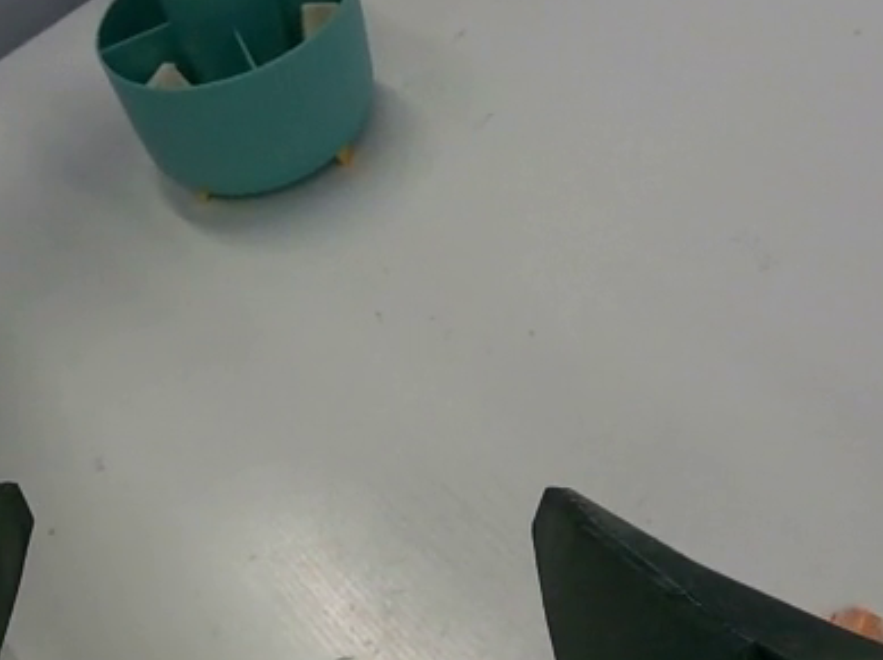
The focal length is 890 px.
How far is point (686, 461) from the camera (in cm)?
37.2
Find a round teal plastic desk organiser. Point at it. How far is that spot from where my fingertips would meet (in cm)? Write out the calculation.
Where the fingertips would meet: pixel (275, 507), depth: about 14.9 cm
Round teal plastic desk organiser: pixel (273, 105), depth: about 46.1 cm
Forward = object depth - fingertip depth = 46.1 - 14.9 = 31.2 cm
Right of the fingertips: about -1.3 cm
Down from the fingertips: about -16.8 cm
Total distance = sqrt(forward^2 + right^2 + down^2) = sqrt(31.2^2 + (-1.3)^2 + (-16.8)^2) = 35.5 cm
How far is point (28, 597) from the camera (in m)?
0.414
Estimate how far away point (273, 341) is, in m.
0.465
